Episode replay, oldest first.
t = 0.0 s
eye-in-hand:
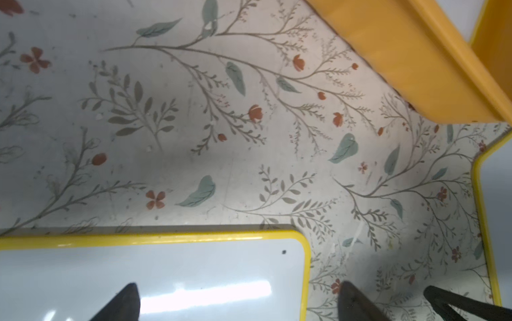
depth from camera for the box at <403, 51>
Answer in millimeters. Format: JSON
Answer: {"estimate_mm": 168}
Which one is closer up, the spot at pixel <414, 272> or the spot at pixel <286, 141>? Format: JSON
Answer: {"estimate": "spot at pixel <286, 141>"}
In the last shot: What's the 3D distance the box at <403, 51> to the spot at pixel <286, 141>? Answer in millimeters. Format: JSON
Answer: {"estimate_mm": 98}
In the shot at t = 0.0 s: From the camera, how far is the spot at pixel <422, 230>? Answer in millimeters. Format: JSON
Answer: {"estimate_mm": 254}
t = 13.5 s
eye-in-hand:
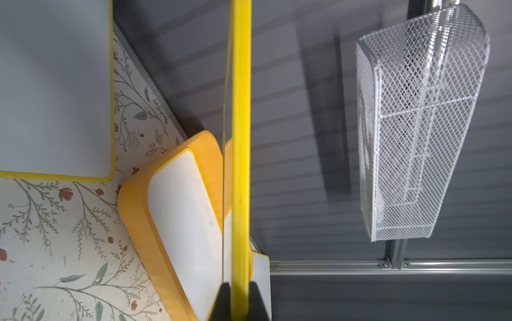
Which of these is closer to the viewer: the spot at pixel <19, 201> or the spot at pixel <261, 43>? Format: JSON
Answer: {"estimate": "spot at pixel <19, 201>"}
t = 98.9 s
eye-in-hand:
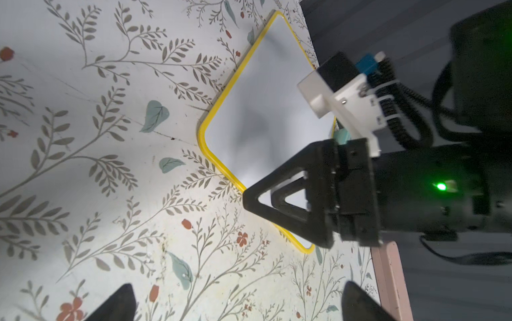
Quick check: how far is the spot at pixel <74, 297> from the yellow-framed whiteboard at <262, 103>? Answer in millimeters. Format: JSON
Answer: {"estimate_mm": 251}
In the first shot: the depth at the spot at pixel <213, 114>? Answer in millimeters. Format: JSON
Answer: {"estimate_mm": 151}
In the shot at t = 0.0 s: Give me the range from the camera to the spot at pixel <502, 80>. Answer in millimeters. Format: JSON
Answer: {"estimate_mm": 224}
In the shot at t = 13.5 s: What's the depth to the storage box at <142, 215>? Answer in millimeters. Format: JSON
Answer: {"estimate_mm": 266}
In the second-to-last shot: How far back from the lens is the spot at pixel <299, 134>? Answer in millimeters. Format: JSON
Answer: {"estimate_mm": 508}
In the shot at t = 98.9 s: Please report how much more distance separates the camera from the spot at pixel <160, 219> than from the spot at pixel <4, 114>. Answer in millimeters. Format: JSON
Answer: {"estimate_mm": 52}
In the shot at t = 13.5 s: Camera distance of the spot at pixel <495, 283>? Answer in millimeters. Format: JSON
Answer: {"estimate_mm": 724}
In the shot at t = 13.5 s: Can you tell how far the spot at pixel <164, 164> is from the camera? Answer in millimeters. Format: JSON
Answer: {"estimate_mm": 308}
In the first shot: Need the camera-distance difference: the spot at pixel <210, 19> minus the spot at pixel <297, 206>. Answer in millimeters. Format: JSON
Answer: {"estimate_mm": -35}
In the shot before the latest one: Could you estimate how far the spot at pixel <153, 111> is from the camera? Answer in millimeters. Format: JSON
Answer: {"estimate_mm": 406}
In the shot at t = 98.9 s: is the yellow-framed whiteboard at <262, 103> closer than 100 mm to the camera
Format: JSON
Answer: {"estimate": false}
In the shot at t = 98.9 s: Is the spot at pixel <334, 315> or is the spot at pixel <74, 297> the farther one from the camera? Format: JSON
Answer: {"estimate": "spot at pixel <334, 315>"}
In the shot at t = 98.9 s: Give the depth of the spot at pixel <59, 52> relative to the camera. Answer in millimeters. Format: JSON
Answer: {"estimate_mm": 137}
